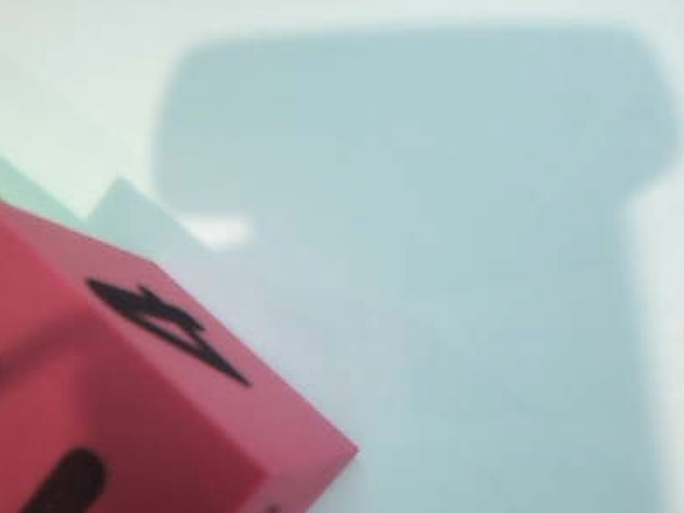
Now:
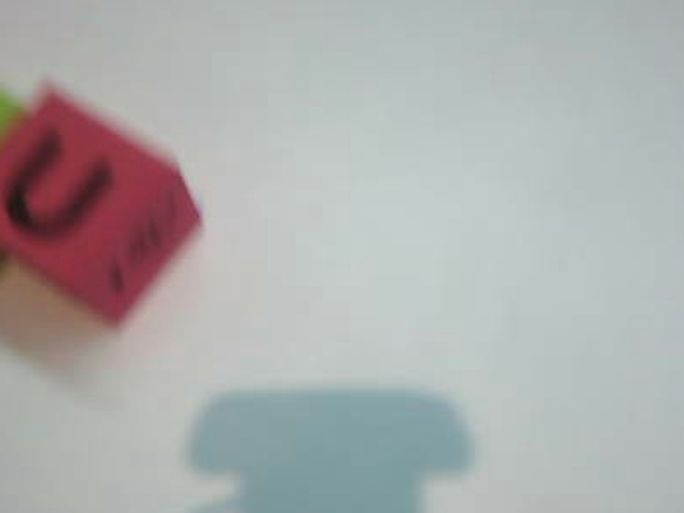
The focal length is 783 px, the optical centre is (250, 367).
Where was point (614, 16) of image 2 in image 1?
out of view
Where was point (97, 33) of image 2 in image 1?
out of view
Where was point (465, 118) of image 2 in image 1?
out of view
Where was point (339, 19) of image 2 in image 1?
out of view
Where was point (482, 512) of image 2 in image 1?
out of view
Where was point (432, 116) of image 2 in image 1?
out of view
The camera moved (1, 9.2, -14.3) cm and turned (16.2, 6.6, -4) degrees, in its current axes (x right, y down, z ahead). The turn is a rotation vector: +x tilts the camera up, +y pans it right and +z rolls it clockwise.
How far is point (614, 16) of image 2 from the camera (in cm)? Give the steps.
Match in image 1: out of view, so can't triangulate
Estimated depth: about 27.7 cm
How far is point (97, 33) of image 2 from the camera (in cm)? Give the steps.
Match in image 1: out of view, so can't triangulate
Estimated depth: about 30.5 cm
